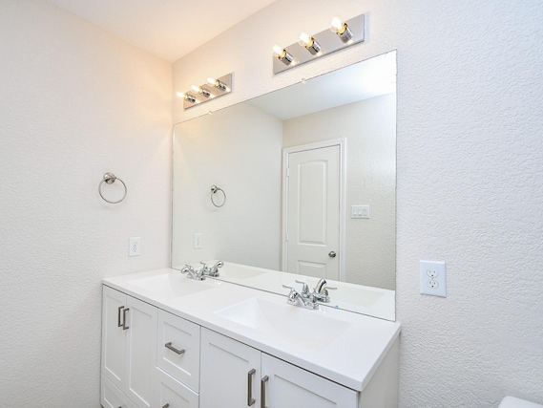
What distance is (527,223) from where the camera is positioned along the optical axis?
87 cm

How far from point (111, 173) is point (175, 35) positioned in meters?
0.97

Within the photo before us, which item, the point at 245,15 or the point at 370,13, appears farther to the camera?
the point at 245,15

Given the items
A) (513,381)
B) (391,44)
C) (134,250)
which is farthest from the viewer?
(134,250)

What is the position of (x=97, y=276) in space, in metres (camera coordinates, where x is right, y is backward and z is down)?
(-1.07, -1.62, 0.45)

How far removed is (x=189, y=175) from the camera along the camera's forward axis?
197 cm

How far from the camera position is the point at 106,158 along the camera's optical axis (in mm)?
1666

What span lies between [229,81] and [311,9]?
600 mm

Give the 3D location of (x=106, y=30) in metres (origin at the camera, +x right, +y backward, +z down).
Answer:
(-1.04, -1.66, -1.09)

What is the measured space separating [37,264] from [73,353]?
22.0 inches

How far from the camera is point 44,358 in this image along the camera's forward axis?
142 cm

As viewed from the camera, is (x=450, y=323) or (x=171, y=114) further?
(x=171, y=114)

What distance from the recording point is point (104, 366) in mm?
1600

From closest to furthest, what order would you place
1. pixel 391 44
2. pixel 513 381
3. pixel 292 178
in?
pixel 513 381 → pixel 391 44 → pixel 292 178

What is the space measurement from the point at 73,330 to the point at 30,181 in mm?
873

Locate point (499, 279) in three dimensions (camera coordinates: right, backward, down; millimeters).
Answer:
(730, -908, 242)

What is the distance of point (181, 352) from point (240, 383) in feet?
1.07

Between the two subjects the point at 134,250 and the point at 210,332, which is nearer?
the point at 210,332

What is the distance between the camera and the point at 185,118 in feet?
6.46

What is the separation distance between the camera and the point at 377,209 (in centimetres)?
116

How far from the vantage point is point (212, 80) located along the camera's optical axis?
1.71 m

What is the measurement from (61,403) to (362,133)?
2128 mm

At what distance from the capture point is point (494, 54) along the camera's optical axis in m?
0.93
